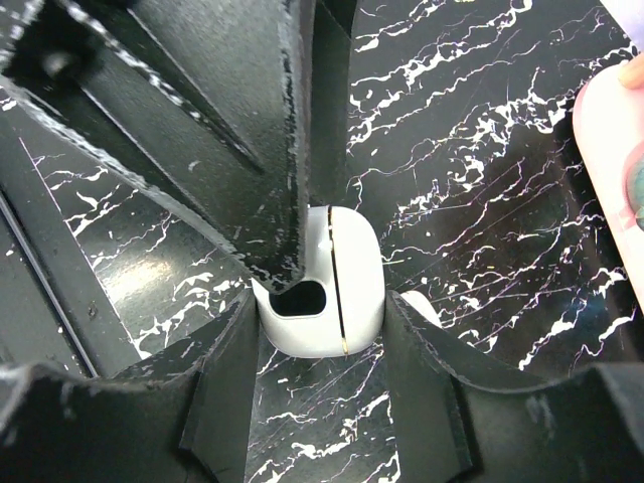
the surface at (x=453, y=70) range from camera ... 45.8 cm
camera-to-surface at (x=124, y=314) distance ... 33.8 cm
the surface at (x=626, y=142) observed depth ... 44.1 cm
